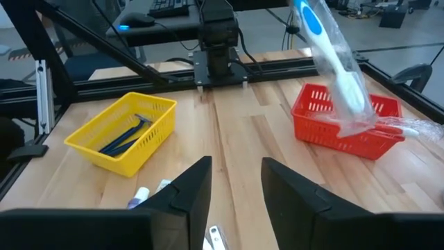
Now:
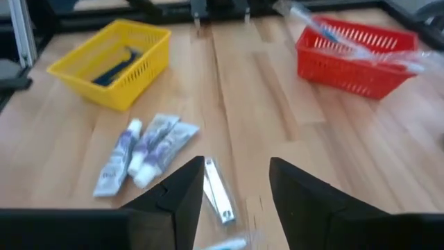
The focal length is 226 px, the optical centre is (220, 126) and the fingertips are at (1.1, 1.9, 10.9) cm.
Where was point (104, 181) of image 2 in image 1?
out of view
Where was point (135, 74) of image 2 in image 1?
[144, 143]
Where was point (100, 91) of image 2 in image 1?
[111, 161]
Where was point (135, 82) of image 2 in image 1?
[143, 149]
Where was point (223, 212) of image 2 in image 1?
out of view
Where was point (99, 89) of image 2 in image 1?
[110, 159]
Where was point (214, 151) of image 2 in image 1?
[219, 219]
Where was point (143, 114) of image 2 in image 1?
[149, 181]
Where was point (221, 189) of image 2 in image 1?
out of view
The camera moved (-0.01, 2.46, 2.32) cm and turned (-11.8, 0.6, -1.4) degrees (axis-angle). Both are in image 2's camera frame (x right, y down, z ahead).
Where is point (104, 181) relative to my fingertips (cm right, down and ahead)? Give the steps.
Match in image 1: out of view, so can't triangulate
Estimated depth ≈ 24.3 cm
Right of the camera ≈ -12.6 cm
Down from the camera ≈ 6.0 cm
From the fingertips = (right, down, depth) - fingertips = (-12.6, 6.0, 24.3) - (1.1, 1.9, 10.9) = (-13.7, 4.1, 13.4) cm
If I closed now, would that point be between the fingertips? no
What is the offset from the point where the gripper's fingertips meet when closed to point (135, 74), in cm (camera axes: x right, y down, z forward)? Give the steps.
Match in image 1: (144, 143)
Lens distortion: small
Without the rotation = (144, 143) rotated by (11.8, -0.6, 1.4) degrees = (141, 94)
Parallax in y = 94 - 74 = 20 px
Pixels from centre = 94 - 126 = -32 px
Depth = (focal length · move down - pixels from centre · move ahead) / parallax = (226 · 2.46 - (-32) · 2.32) / 20 = (555.96 - (-74.24)) / 20 = 630.2 / 20 = 31.5 cm
Right of the camera = (x - centre x) · depth / focal length = (135 - 220) · 31.5 / 226 = -11.8 cm
Down from the camera = (y - centre y) · depth / focal length = (74 - 126) · 31.5 / 226 = -7.2 cm
From the fingertips = (right, down, depth) - fingertips = (-11.8, -7.2, 31.5) - (1.1, 1.9, 10.9) = (-12.9, -9.1, 20.6) cm
If I closed now, would that point be between the fingertips? no
